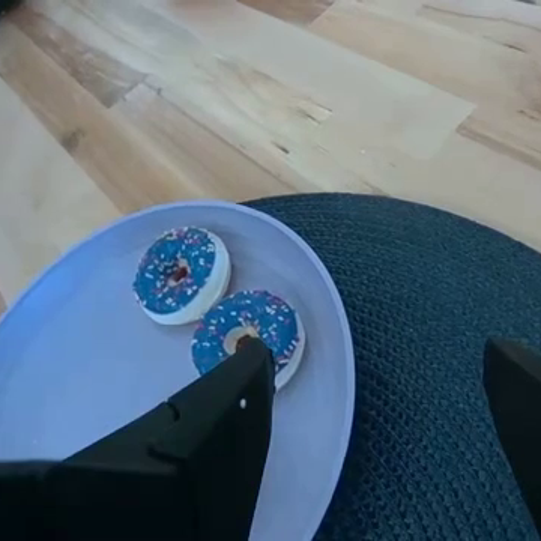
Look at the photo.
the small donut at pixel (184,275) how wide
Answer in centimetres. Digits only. 4.7
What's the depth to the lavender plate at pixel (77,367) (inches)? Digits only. 9.5
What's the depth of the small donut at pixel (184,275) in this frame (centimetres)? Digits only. 22.8
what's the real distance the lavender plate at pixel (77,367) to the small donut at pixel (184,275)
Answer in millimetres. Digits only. 74
